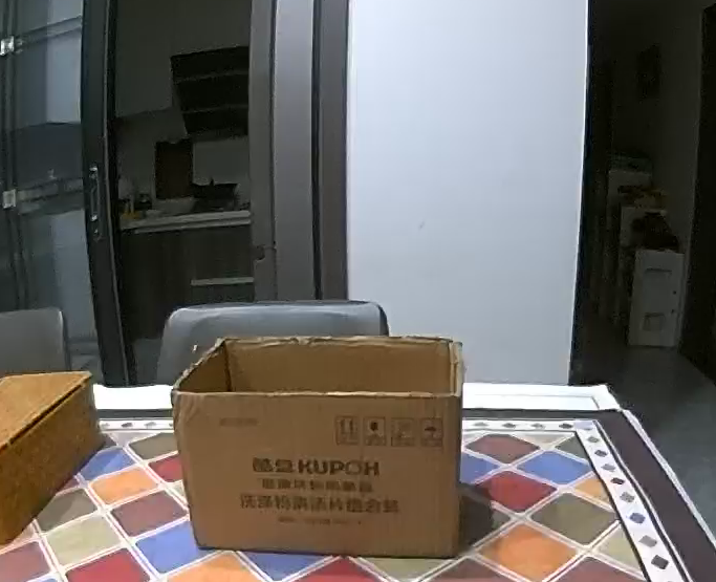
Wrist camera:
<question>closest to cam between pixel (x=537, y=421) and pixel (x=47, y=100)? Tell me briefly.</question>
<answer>From the camera's viewpoint, the closer of pixel (x=537, y=421) and pixel (x=47, y=100) is pixel (x=537, y=421).</answer>
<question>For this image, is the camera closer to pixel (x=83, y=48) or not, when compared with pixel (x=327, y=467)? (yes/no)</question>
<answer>no</answer>
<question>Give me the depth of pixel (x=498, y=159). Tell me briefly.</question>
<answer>Seen from the camera, pixel (x=498, y=159) lies at a depth of 1.59m.</answer>
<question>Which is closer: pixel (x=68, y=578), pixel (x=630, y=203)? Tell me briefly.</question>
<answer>Of pixel (x=68, y=578) and pixel (x=630, y=203), the camera is closer to pixel (x=68, y=578).</answer>
